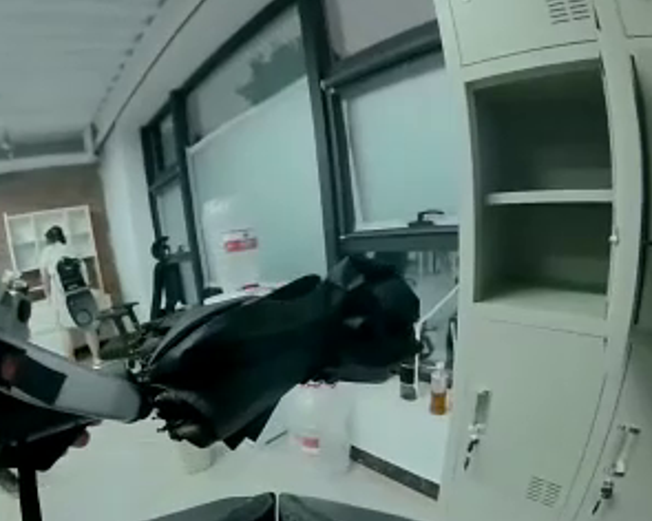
<question>Tell me how far into the scene pixel [339, 82] sits, measured from the camera. I need it in metres. Tell me briefly.</question>
<answer>Measured from the camera, pixel [339, 82] is 1.67 m away.</answer>
<question>Compare the depth of pixel [36, 232] and pixel [100, 409]; which is closer to the camera? Tell me briefly.</question>
<answer>In the depth comparison of pixel [36, 232] and pixel [100, 409], the closer one is pixel [100, 409].</answer>
<question>What is the depth separation between pixel [211, 217] and pixel [268, 239], the farther of the two? I need it in metres. Tell me briefly.</question>
<answer>From the viewpoint, pixel [268, 239] is farther than pixel [211, 217] by approximately 0.69 m.</answer>
<question>I'm wondering how far pixel [211, 217] is from pixel [303, 54]. I need it in metres. Tell me briefly.</question>
<answer>The actual distance between pixel [303, 54] and pixel [211, 217] is close to 1.02 m.</answer>
<question>Is pixel [242, 345] nearer to the point the photo was taken from than pixel [303, 54]?</question>
<answer>Yes.</answer>
